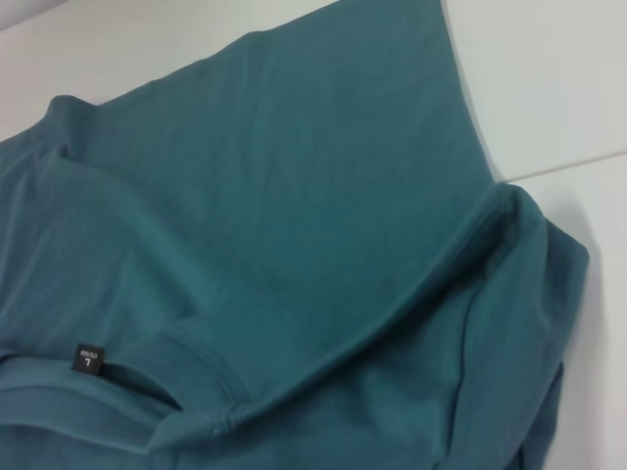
- I'm trying to tell which is farther from the camera, the soft ridge @ (x=509, y=220) or the surface at (x=230, y=206).
- The surface at (x=230, y=206), by depth.
- By how much does the camera's distance to the surface at (x=104, y=190) exceed its distance to the surface at (x=73, y=279), in inches?
- Looks like 2.6 in.
- what's the real distance the soft ridge @ (x=509, y=220) to the surface at (x=230, y=206)
Use inches.
- Close to 7.4 in.
- The surface at (x=104, y=190) to the surface at (x=81, y=388), how far, in inches?
- Estimated: 7.4 in.
- depth from camera for the surface at (x=418, y=31)
Use inches.
- It's about 17.4 in away.
- What's the depth of the surface at (x=81, y=388) in this frame, in inches?
- Approximately 13.1 in.
